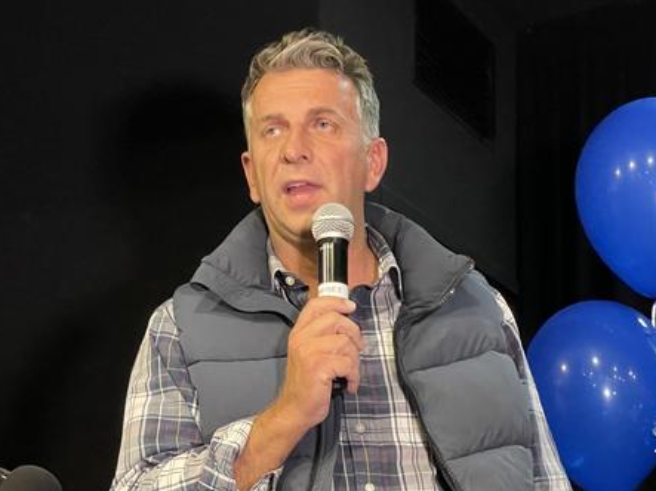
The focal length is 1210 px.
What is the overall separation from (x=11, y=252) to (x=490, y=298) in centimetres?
94

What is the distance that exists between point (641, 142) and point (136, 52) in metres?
1.24

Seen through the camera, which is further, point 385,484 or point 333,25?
point 333,25

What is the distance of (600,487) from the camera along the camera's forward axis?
2.99m

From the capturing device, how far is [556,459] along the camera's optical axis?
6.18 ft

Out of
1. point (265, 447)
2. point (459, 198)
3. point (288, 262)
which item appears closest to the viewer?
point (265, 447)

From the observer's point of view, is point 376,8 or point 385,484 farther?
point 376,8

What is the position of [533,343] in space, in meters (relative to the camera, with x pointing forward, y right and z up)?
(3.18, 0.54, -0.26)

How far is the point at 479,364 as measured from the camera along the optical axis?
176cm

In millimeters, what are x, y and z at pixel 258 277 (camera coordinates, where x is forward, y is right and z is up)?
(1776, -102, -47)

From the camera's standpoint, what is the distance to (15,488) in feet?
3.61

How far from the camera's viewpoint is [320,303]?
4.57ft

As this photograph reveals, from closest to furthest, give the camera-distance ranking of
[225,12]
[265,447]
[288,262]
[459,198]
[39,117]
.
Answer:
1. [265,447]
2. [288,262]
3. [39,117]
4. [225,12]
5. [459,198]

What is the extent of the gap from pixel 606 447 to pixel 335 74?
4.75 feet

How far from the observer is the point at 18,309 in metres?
2.28

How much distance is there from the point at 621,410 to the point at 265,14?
1295 mm

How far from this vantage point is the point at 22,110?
2353mm

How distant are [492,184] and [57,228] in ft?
8.55

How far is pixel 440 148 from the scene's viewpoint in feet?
13.5

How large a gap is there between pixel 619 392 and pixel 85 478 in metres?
1.30

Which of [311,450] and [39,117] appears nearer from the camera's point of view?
[311,450]

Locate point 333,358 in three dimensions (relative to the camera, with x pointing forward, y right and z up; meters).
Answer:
(1.37, 0.01, -0.13)

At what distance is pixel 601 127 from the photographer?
10.3 feet
